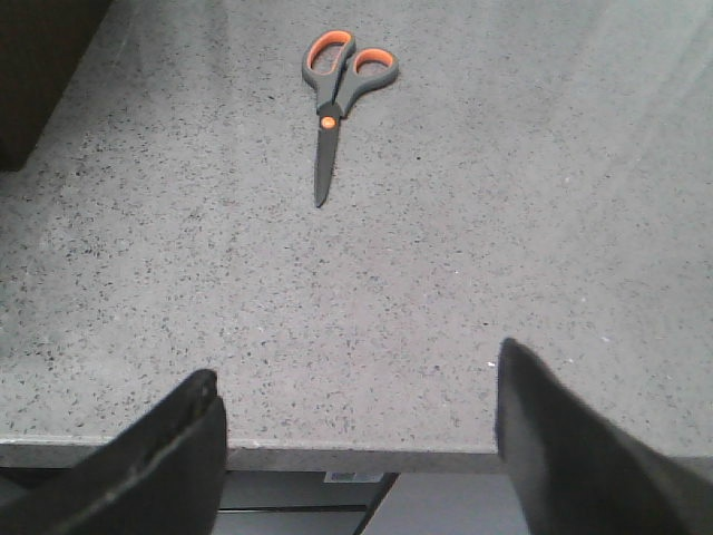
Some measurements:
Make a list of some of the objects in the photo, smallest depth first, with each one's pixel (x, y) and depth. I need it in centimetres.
1. dark brown box: [42, 42], 36.4 cm
2. orange and gray scissors: [338, 89], 44.2 cm

